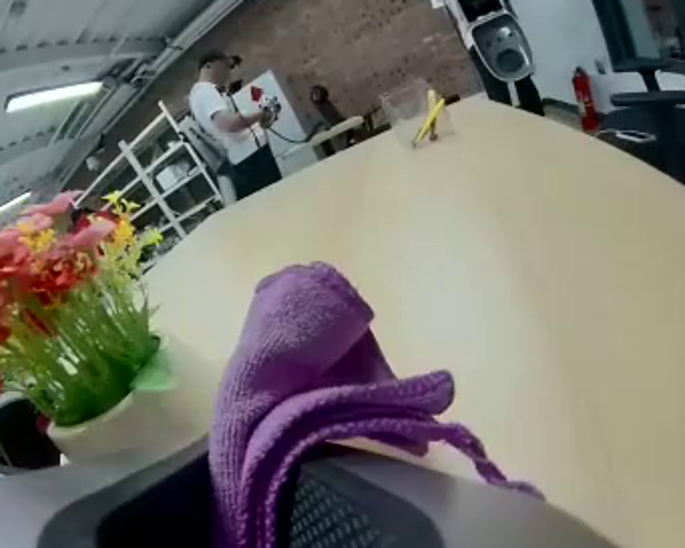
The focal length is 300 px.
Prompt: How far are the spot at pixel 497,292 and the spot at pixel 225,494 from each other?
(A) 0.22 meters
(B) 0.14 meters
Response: (A)

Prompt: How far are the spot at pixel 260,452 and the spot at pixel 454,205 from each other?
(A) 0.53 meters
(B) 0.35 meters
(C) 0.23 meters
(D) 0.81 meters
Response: (B)

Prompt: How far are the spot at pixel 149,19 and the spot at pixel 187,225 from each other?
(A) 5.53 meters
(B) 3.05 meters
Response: (B)

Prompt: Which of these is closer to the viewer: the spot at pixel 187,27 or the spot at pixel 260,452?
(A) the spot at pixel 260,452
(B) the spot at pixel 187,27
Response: (A)

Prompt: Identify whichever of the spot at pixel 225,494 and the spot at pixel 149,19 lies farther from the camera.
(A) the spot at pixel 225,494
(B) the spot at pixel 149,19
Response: (B)

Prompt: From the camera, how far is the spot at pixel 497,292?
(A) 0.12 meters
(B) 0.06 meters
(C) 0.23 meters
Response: (C)

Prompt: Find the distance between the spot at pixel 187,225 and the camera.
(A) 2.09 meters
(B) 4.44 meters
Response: (B)

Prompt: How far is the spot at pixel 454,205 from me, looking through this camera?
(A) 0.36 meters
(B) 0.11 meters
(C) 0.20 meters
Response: (A)

